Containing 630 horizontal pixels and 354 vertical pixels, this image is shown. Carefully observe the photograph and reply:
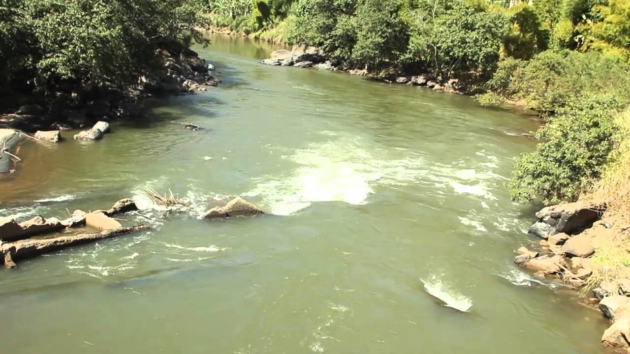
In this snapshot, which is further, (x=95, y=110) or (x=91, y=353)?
(x=95, y=110)

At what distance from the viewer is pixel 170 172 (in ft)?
61.9

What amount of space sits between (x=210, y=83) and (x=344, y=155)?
19818mm

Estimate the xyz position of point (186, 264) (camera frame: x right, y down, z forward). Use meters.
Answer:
(-3.28, 2.25, 12.41)

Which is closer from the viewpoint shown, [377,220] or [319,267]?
[319,267]

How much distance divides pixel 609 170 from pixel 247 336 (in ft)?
40.6

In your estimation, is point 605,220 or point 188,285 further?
point 605,220

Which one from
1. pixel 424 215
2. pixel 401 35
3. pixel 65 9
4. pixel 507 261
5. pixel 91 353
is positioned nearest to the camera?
pixel 91 353

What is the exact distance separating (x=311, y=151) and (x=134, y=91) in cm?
1529

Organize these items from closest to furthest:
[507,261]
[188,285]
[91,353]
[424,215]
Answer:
[91,353] → [188,285] → [507,261] → [424,215]

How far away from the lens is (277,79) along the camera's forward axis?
44219mm

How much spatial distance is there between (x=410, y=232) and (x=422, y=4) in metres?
44.4

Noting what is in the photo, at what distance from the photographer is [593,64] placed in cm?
3275

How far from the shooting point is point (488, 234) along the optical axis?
15.8 meters

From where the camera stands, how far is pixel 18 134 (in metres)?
20.7

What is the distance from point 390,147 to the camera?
25.3 m

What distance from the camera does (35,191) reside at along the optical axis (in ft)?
51.9

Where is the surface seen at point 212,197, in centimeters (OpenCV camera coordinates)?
(-354, 70, 1672)

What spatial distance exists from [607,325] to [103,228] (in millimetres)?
13035

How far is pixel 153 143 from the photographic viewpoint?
74.1 ft

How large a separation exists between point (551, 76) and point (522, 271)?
24.0 meters

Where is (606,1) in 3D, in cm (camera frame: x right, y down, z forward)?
(2636, -1586, 4381)

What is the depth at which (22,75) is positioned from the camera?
23891 mm
